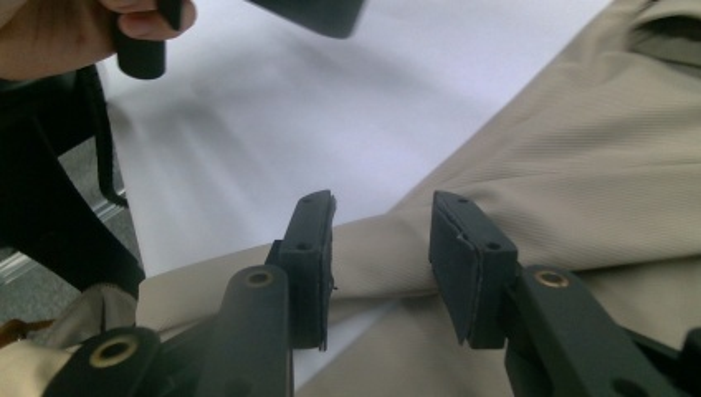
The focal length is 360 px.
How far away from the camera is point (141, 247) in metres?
0.178

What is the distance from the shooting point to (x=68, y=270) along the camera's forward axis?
36.1 centimetres

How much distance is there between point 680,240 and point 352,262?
0.373 feet

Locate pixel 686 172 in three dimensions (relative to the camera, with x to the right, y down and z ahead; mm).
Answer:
(126, -9, 133)

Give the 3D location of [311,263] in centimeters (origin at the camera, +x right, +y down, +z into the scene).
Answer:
(-0.8, 1.3, 7.3)

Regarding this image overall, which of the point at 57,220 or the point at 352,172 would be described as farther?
the point at 57,220

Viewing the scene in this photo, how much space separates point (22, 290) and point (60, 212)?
1139 millimetres

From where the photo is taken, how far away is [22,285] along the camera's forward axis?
3.704 feet

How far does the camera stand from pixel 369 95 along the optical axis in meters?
0.204

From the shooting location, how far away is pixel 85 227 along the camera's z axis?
1.122ft

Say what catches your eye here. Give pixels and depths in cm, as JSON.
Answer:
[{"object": "fabric", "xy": [581, 166], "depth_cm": 14.8}]

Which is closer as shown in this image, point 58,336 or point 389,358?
point 389,358

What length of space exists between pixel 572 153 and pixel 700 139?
4.6 cm

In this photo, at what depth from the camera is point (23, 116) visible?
247mm

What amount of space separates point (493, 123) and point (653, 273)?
9.1 cm

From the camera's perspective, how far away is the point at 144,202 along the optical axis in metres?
0.195

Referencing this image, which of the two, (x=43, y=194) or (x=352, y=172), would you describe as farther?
(x=43, y=194)

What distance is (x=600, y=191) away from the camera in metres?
0.138
